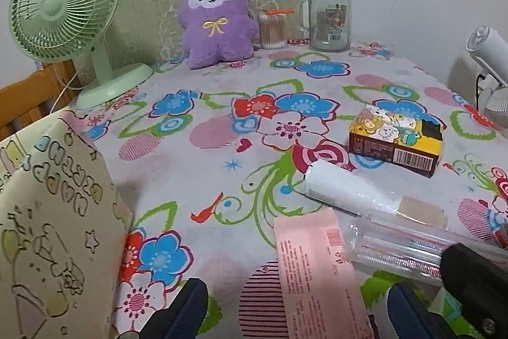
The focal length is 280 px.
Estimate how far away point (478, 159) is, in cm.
22.1
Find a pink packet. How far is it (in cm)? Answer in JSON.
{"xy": [327, 317], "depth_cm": 12.6}
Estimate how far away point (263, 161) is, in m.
0.224
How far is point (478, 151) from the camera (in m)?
0.230
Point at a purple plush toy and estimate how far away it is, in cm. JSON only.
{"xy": [214, 16], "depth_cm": 38.9}
